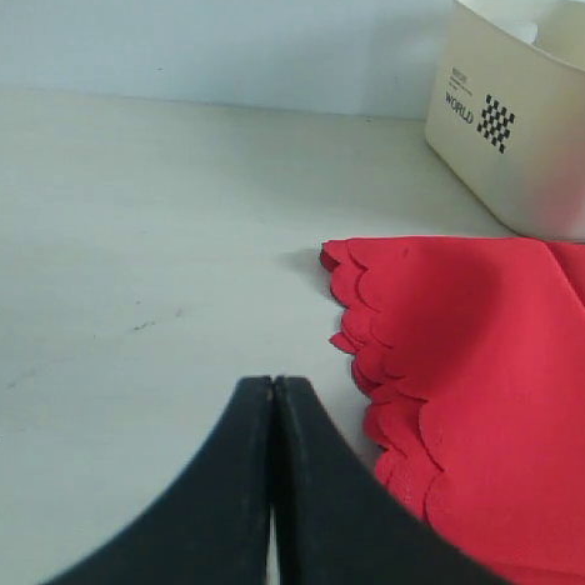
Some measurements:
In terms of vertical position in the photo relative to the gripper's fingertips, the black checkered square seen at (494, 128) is further up.
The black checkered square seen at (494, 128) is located 437 millimeters from the end effector's fingertips.
